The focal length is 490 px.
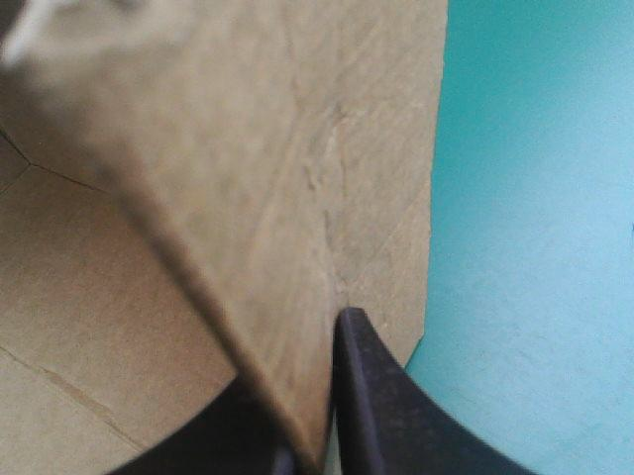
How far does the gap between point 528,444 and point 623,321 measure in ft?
0.206

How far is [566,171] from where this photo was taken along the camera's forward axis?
235mm

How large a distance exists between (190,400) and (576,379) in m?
0.150

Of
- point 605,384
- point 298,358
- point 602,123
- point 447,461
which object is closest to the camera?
point 447,461

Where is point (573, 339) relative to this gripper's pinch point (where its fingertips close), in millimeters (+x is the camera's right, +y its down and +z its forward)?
(102, 18, 76)

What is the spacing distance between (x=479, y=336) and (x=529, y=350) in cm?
1.9

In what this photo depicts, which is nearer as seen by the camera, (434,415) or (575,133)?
(434,415)

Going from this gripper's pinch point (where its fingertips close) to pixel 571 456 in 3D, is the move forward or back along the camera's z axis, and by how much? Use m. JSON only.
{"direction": "forward", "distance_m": 0.057}

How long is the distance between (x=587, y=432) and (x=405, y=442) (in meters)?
0.153

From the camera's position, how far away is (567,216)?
224 millimetres

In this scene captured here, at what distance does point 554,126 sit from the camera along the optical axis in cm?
24.9

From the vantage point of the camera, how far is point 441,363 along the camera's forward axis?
0.205 meters

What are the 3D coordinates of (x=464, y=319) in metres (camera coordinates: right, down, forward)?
(0.064, 0.045, 0.212)

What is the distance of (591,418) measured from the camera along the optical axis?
184 millimetres

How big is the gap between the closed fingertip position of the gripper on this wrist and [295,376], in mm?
42

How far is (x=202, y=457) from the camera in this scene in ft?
0.203

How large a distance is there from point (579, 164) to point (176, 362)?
20.4 centimetres

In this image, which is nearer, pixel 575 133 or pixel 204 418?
pixel 204 418

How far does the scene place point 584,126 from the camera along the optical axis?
0.802ft

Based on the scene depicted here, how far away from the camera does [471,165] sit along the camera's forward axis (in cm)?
24.9

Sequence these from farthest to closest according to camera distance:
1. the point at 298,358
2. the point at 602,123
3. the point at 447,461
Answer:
the point at 602,123 > the point at 298,358 > the point at 447,461

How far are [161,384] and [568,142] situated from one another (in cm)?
21.7

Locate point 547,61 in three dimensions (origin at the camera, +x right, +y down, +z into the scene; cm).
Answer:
(12.6, -8.3, 26.9)

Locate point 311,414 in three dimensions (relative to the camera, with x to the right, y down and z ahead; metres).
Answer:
(-0.001, 0.034, 0.084)

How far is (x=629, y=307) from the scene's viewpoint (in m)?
0.200

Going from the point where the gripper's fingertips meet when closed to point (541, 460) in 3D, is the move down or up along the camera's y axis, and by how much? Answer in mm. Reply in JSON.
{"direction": "down", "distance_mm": 58}
